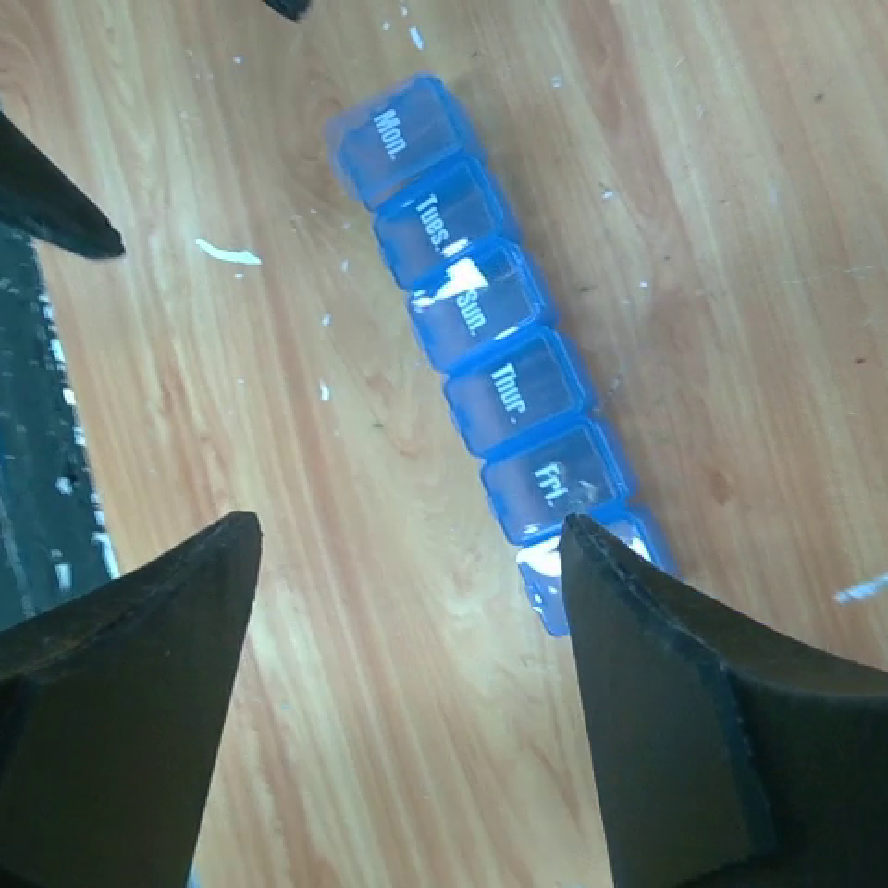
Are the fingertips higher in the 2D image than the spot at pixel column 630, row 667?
yes
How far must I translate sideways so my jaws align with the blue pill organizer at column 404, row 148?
4 millimetres left
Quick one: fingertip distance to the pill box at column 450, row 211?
approx. 109 millimetres
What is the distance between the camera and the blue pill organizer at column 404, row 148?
approx. 214 millimetres
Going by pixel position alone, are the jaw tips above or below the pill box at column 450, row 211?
below
